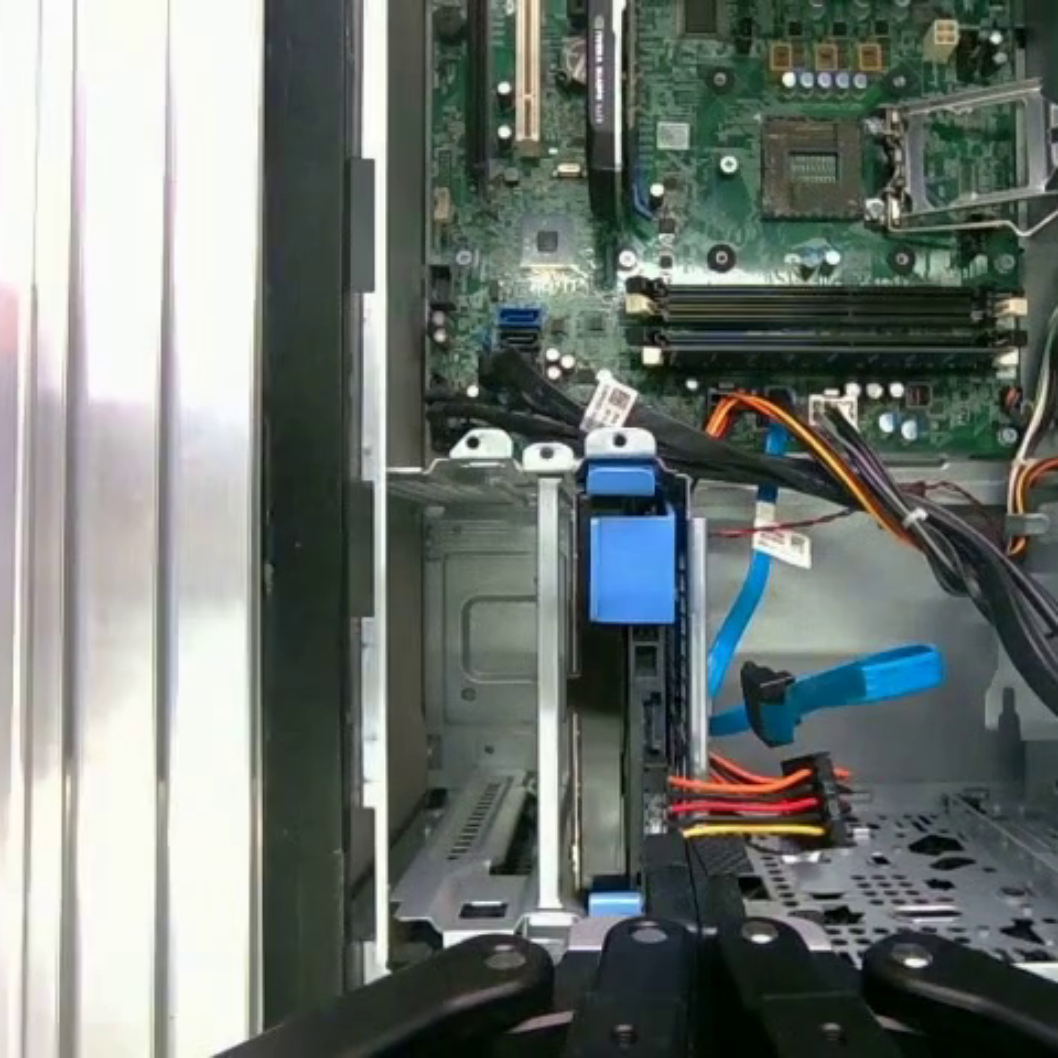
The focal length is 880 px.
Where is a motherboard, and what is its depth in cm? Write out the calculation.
Position in the image: (664, 170)
Edges: (430, 229), (1010, 229)
Span in the image = 1010 - 430 = 580 px
Actual span ≈ 23.9 cm
Depth = focal length · actual span / span in the image = 880 · 23.9 / 580 = 36.3 cm
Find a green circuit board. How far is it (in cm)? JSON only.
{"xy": [516, 232], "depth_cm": 36.0}
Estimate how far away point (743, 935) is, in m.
0.118
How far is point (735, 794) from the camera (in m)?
0.220
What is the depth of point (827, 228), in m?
0.361
